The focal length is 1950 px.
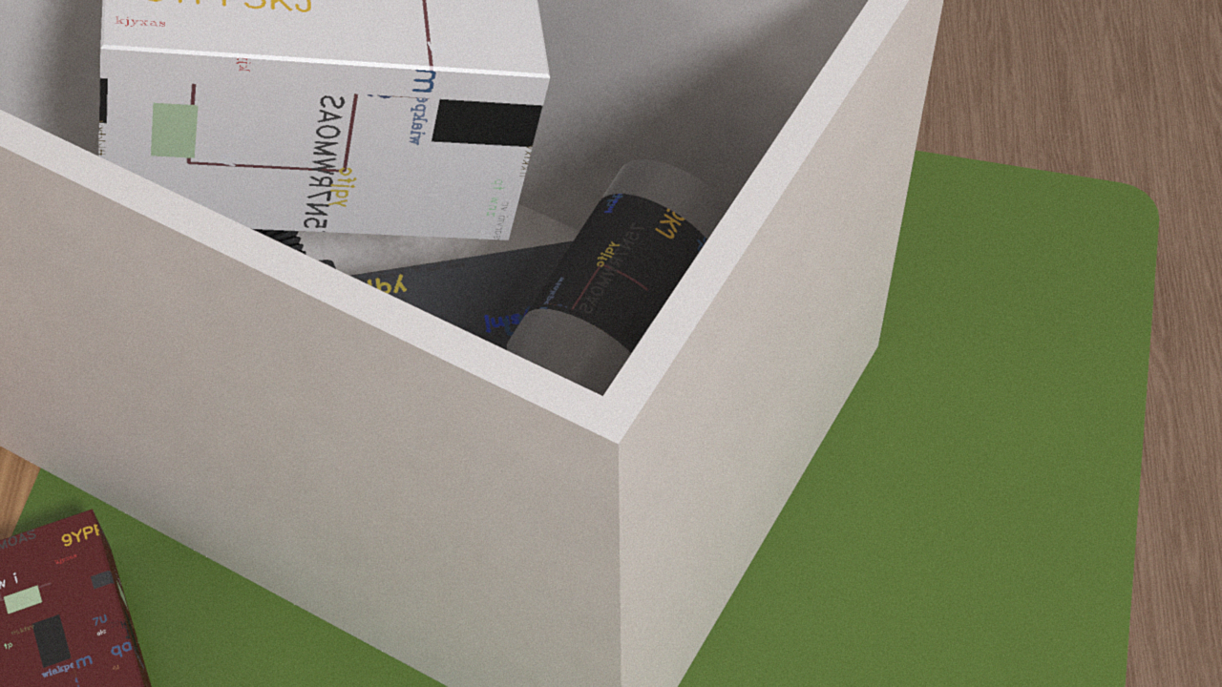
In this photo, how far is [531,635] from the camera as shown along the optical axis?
1.949ft

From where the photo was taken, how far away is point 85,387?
63.1 cm

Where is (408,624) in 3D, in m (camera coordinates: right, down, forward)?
(-0.067, 0.093, 0.644)

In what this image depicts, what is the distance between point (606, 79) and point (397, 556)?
0.194 m

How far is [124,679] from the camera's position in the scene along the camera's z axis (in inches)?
25.23

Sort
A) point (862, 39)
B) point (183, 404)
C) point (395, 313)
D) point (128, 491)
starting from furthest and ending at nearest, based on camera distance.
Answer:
1. point (128, 491)
2. point (183, 404)
3. point (862, 39)
4. point (395, 313)

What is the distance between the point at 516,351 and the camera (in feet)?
2.007

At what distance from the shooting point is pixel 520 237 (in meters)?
0.774

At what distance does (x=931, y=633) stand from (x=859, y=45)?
0.236 metres

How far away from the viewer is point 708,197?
62.9 centimetres

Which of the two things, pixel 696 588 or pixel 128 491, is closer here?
pixel 696 588

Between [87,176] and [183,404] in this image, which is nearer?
[87,176]

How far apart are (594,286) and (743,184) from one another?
0.107 m

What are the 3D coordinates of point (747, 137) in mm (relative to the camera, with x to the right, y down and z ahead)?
(47, -71, 674)

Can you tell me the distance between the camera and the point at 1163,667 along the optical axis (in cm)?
165.3

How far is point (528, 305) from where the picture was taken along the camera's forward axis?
0.666 metres

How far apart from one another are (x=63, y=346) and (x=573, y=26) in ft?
0.671

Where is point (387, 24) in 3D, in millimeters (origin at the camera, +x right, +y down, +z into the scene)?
(-67, -96, 583)

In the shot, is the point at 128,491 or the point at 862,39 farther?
the point at 128,491

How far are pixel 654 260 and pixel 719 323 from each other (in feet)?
0.365

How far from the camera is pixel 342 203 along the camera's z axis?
2.018 ft

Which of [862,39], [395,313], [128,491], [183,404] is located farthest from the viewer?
[128,491]

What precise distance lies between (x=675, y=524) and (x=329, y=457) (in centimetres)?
10.3
